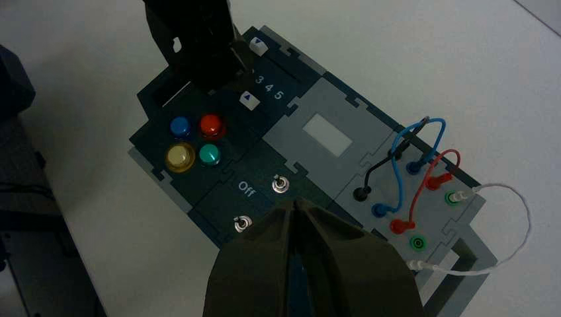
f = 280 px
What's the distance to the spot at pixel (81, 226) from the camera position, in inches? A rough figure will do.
15 inches
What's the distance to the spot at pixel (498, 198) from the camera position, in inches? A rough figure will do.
13 inches
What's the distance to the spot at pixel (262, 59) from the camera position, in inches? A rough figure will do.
13 inches
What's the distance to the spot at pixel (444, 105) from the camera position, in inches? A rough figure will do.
15 inches
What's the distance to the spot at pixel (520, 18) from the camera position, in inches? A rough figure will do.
16 inches
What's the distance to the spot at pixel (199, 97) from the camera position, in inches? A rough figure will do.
13 inches
